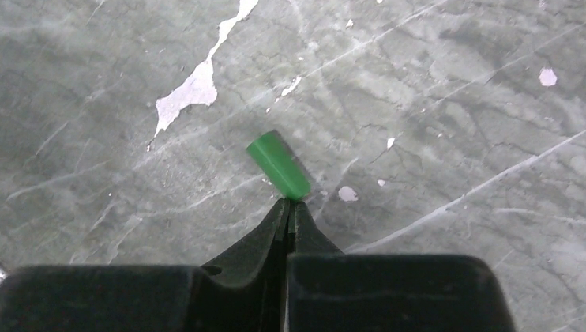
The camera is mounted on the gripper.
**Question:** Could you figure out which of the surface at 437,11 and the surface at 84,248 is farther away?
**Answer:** The surface at 84,248

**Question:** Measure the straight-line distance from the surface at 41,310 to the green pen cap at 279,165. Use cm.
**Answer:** 11.4 cm

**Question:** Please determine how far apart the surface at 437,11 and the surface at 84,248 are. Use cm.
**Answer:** 19.1 cm

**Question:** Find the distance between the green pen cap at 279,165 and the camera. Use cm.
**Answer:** 14.4 cm

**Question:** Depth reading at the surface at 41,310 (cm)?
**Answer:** 3.2 cm

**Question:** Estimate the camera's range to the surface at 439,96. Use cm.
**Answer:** 14.1 cm

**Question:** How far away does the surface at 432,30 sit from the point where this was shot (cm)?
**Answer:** 13.8 cm

